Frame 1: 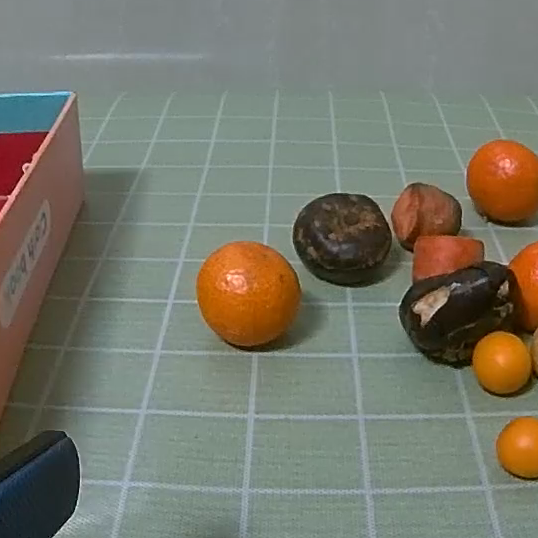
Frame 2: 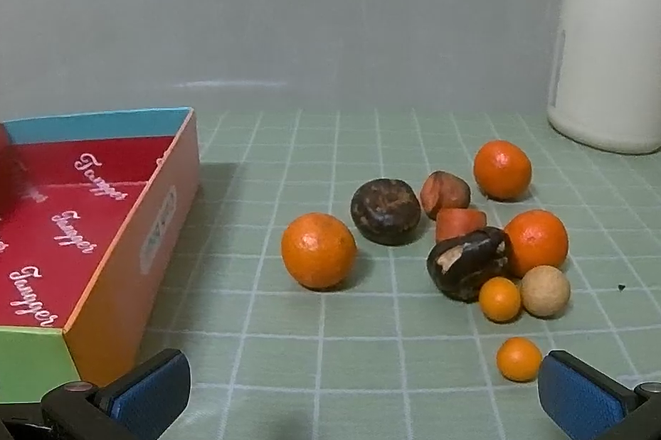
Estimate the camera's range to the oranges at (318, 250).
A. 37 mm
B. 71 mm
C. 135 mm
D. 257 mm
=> D. 257 mm
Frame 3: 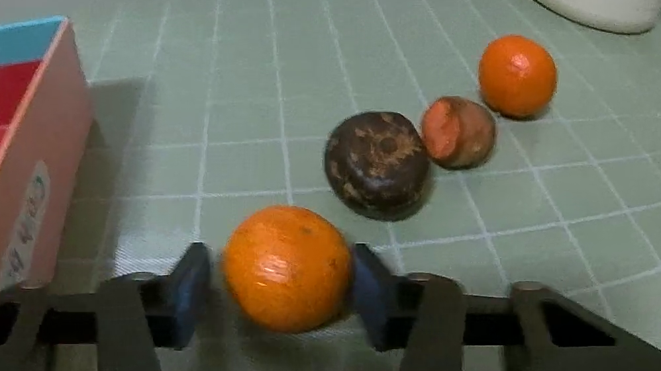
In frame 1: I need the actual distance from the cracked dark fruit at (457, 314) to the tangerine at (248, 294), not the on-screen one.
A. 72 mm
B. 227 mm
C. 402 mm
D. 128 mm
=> A. 72 mm
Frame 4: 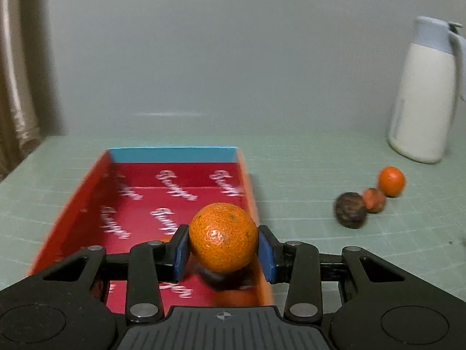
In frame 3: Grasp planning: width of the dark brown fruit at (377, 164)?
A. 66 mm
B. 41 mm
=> B. 41 mm
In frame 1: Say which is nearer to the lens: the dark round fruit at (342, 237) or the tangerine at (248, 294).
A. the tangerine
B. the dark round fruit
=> A. the tangerine
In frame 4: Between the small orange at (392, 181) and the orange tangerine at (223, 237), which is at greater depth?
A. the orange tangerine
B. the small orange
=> B. the small orange
